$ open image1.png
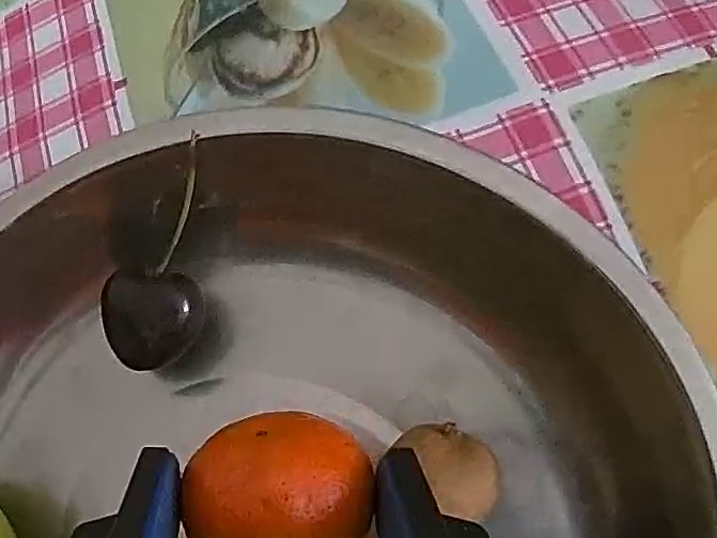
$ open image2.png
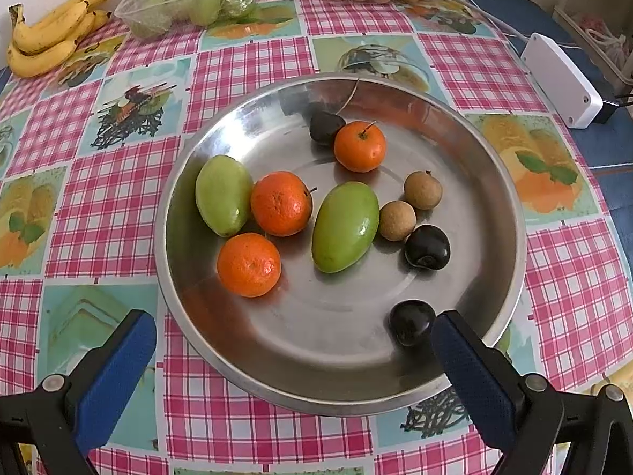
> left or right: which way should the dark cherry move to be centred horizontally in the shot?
left
